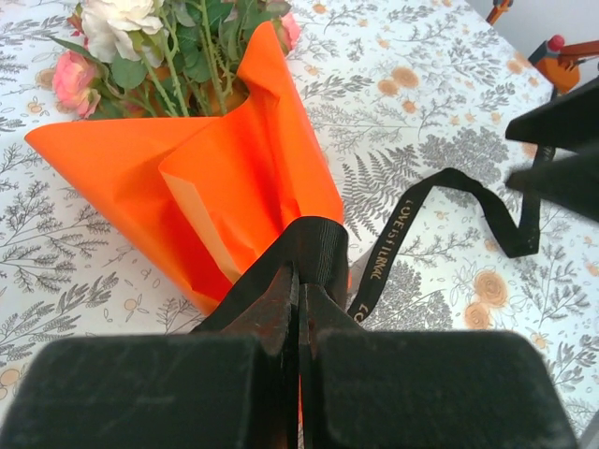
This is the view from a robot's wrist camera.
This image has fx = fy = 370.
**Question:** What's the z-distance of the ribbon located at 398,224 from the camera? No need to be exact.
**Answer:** 39 centimeters

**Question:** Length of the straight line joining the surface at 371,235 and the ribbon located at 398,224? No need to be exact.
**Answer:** 4 centimeters

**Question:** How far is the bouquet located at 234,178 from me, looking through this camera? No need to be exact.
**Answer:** 29 centimeters

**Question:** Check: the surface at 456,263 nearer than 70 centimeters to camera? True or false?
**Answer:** true

